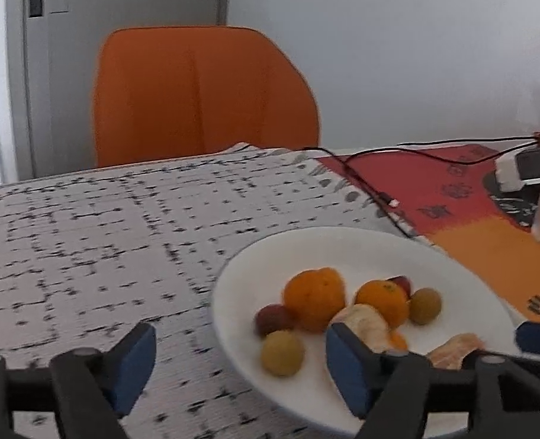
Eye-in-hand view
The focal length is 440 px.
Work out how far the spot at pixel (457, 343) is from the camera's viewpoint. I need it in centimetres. Approximately 26.5 cm
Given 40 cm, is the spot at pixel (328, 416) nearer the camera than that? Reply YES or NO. YES
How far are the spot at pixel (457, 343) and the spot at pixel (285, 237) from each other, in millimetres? Approximately 150 mm
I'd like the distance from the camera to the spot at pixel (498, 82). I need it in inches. Approximately 31.5 in
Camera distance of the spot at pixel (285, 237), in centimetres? Approximately 33.6 cm
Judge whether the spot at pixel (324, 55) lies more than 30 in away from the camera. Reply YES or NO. YES
